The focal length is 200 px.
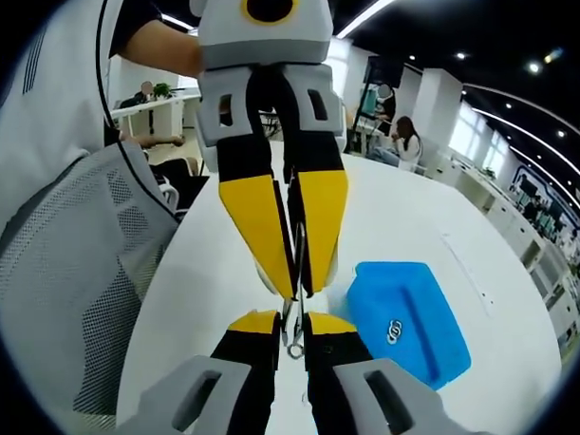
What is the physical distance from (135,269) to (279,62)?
0.292m

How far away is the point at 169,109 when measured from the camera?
2.423 meters

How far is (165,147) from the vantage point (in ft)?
8.338

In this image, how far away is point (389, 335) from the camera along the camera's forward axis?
0.618 ft

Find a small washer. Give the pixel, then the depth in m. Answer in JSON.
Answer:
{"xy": [294, 350], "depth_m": 0.171}

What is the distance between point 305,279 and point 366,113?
2017 millimetres

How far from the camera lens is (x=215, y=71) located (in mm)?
91

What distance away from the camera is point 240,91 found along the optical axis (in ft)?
0.292

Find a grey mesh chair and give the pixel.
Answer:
(74, 266)

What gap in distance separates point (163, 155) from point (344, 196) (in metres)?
2.966

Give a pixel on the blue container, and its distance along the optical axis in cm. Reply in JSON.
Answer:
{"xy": [406, 318], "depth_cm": 21.2}

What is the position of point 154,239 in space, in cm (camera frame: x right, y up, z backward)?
(-20.9, -3.3, -25.8)

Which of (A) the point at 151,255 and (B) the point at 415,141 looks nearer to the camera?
(A) the point at 151,255

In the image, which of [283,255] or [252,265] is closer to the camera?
[283,255]

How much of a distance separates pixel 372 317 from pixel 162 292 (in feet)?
0.764

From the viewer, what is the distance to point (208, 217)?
12.51 inches

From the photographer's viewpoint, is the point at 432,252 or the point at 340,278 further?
the point at 432,252

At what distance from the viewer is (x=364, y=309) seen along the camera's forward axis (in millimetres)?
188

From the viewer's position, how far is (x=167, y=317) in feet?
0.552

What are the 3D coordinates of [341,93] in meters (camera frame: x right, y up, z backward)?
(1.080, 2.662, -3.616)
